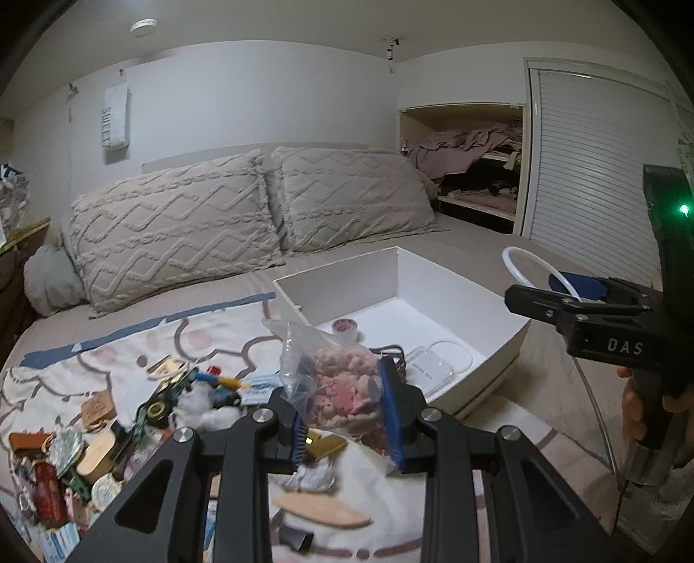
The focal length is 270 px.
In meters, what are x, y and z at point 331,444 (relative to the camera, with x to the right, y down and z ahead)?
(-0.014, 0.166, 0.267)

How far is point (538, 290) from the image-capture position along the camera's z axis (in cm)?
13.0

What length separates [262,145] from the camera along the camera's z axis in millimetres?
1062

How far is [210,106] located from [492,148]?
4.218 feet

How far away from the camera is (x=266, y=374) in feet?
1.277

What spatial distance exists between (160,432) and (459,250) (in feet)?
3.127

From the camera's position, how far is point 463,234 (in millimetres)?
1025

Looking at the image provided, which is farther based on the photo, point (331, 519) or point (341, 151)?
point (341, 151)

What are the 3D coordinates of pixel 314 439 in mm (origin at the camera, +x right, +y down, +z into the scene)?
(-35, 166, 278)

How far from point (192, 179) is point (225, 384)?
2.066 feet

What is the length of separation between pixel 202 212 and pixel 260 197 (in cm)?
19.5

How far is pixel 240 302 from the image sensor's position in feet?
1.788

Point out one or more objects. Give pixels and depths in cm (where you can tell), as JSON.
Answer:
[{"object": "white box", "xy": [512, 334]}, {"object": "wooden stick", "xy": [320, 511], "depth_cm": 19.7}]

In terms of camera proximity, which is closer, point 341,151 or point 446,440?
point 446,440

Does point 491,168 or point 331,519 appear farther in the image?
point 491,168

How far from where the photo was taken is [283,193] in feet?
2.661

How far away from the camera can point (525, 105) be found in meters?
0.677

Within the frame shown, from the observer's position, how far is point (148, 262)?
59.8 cm
